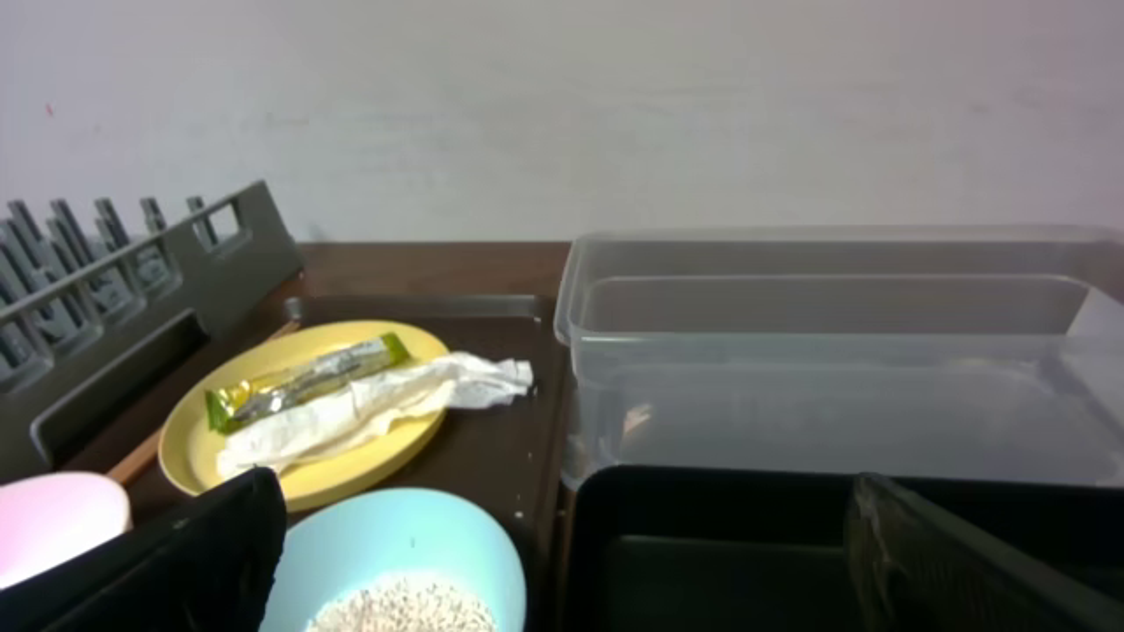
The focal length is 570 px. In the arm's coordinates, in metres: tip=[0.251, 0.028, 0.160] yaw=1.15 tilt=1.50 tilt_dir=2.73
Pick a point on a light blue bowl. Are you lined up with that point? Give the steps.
Light blue bowl: at (396, 529)
Spot straight below the gripper: below the image
Offset right in the image ≈ -0.092 m
Offset up in the image ≈ 0.121 m
Image right, in the arm's axes = (cos(yaw), sin(yaw)) = (cos(1.15), sin(1.15)) = (0.408, 0.913)
Image up, in the arm's axes = (-sin(yaw), cos(yaw)) = (-0.913, 0.408)
Move = offset right · image right + offset up · image up = -0.092 · (0.408, 0.913) + 0.121 · (-0.913, 0.408) = (-0.148, -0.035) m
Target = tip + move = (0.251, 0.028) + (-0.148, -0.035) = (0.103, -0.007) m
Length of the move = √((-0.148)² + (-0.035)²) = 0.152 m
Lined up (within 0.02 m)? 0.152 ≥ 0.02, so no
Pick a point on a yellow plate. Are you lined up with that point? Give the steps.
Yellow plate: at (322, 481)
Spot straight below the gripper: below the image
Offset right in the image ≈ -0.155 m
Offset up in the image ≈ 0.175 m
Image right, in the arm's axes = (cos(yaw), sin(yaw)) = (cos(1.15), sin(1.15)) = (0.408, 0.913)
Image up, in the arm's axes = (-sin(yaw), cos(yaw)) = (-0.913, 0.408)
Move = offset right · image right + offset up · image up = -0.155 · (0.408, 0.913) + 0.175 · (-0.913, 0.408) = (-0.223, -0.070) m
Target = tip + move = (0.251, 0.028) + (-0.223, -0.070) = (0.028, -0.042) m
Length of the move = √((-0.223)² + (-0.070)²) = 0.234 m
Lined up (within 0.02 m)? 0.234 ≥ 0.02, so no
